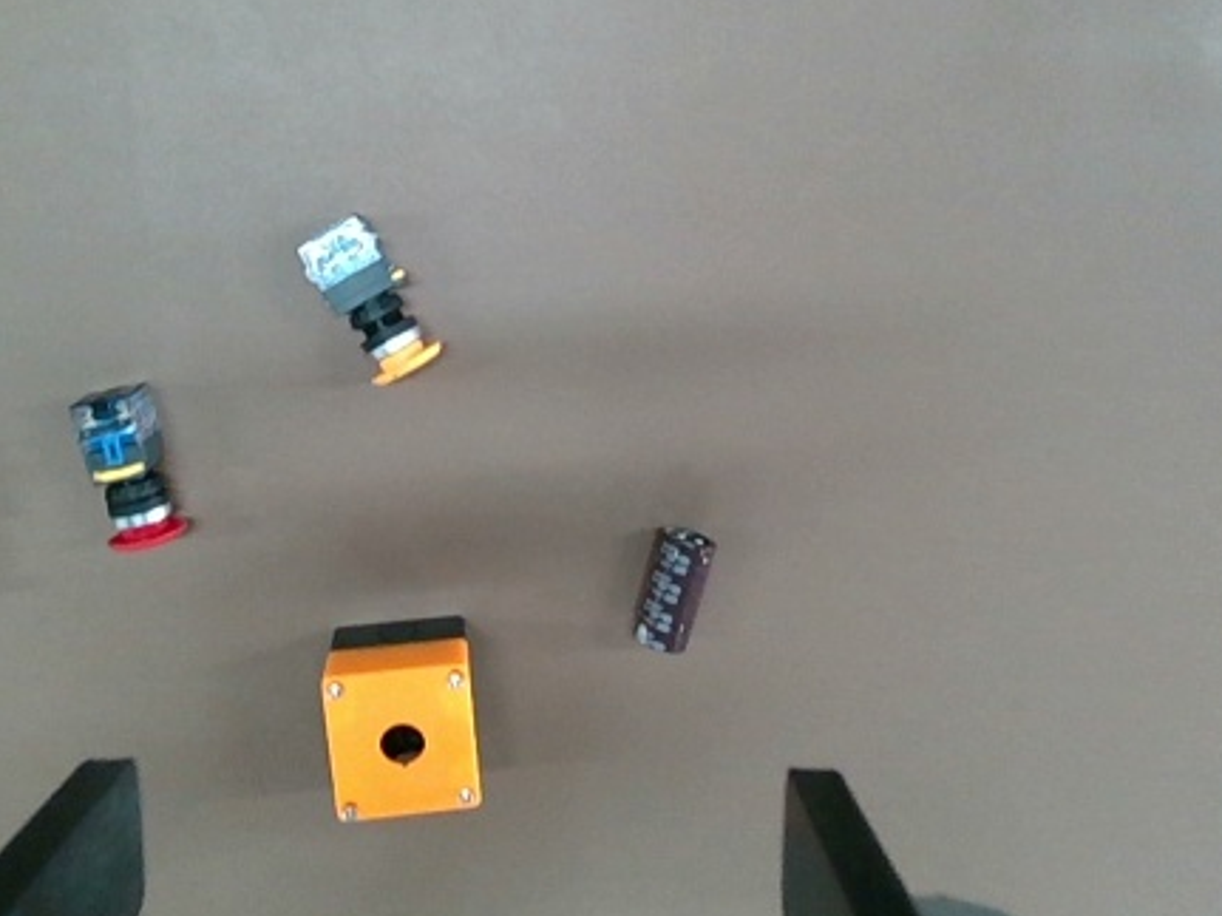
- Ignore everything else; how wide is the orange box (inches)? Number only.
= 2.8
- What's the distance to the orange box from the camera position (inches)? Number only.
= 21.0
